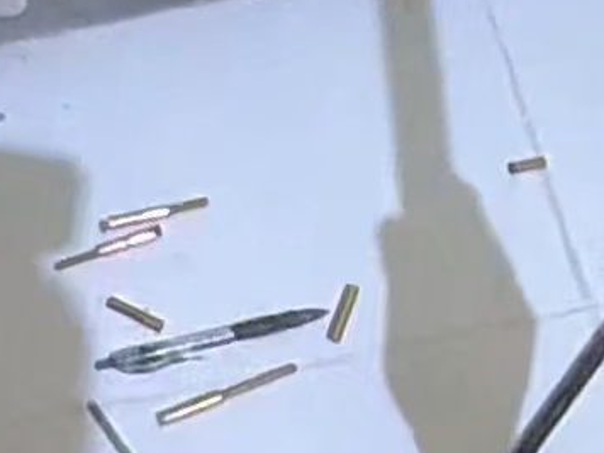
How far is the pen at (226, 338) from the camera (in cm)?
62.5
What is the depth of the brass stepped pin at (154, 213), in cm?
65.6
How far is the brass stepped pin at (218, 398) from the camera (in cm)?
62.1
